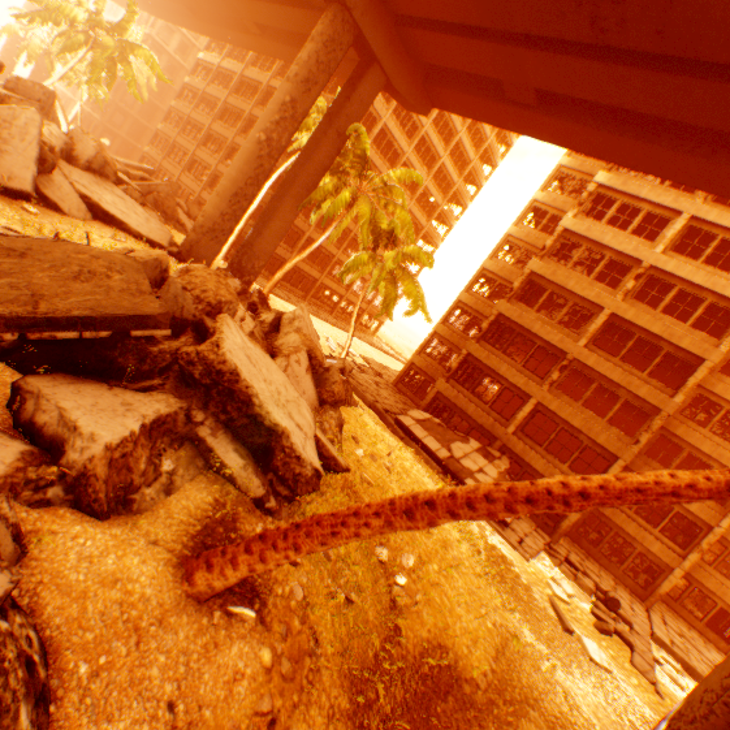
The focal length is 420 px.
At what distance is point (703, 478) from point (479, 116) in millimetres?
23207

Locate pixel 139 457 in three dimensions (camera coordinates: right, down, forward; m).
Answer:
(-2.93, 1.19, 5.31)

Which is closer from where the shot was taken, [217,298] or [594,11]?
[217,298]

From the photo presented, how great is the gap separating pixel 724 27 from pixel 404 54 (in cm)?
1403

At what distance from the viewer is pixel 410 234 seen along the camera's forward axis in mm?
22959

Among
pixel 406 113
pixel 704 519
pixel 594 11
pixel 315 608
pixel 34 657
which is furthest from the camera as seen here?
pixel 406 113

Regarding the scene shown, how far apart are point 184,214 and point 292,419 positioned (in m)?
25.8

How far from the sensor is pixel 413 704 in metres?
8.19

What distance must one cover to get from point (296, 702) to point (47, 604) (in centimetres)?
351

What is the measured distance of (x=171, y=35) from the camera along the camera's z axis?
57.2m

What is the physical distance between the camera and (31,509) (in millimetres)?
4295

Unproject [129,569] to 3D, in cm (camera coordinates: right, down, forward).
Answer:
(-251, 216, 437)

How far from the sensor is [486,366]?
25.4m

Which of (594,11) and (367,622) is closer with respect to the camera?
(367,622)

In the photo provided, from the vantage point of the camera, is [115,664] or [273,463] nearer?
[115,664]

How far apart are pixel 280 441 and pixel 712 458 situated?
86.4 ft

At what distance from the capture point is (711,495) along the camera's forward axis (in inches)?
144

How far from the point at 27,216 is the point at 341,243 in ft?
105

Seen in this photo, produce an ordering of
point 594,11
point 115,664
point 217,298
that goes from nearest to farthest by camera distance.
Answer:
point 115,664
point 217,298
point 594,11

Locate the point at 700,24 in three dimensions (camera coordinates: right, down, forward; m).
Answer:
(8.88, -9.07, 11.23)

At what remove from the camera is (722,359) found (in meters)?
24.1

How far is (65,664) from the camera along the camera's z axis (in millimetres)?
3595

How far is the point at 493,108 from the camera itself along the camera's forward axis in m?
20.5
